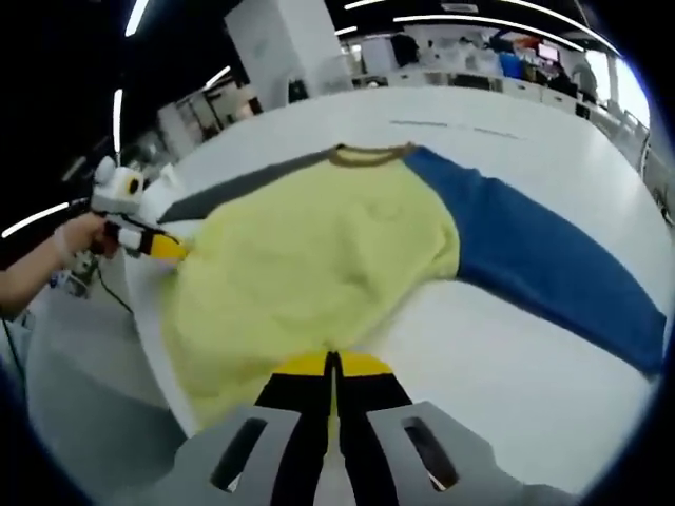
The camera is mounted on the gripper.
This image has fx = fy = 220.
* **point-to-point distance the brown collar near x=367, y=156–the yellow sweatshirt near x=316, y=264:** 204 mm
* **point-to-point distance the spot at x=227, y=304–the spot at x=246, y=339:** 46 mm
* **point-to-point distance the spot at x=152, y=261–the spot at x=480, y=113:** 768 mm
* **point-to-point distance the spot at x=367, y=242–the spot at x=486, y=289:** 101 mm
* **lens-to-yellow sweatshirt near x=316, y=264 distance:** 185 mm
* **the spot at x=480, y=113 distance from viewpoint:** 365 mm
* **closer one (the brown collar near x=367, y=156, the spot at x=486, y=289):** The spot at x=486, y=289
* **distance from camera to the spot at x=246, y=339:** 145 mm
